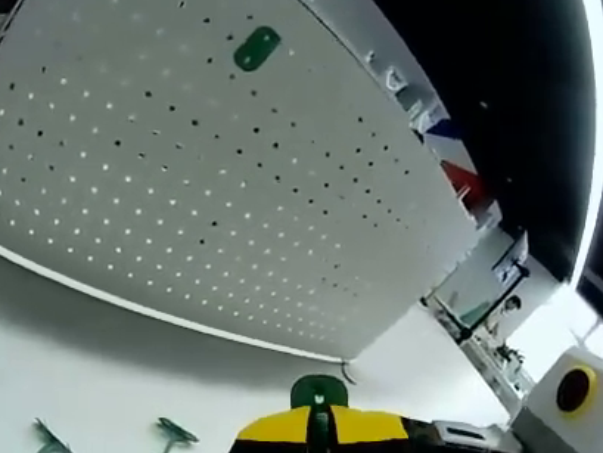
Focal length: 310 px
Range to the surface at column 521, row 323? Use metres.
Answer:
about 3.971 m
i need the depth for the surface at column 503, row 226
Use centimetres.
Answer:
about 456.9 cm
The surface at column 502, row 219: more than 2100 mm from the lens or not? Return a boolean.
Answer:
true
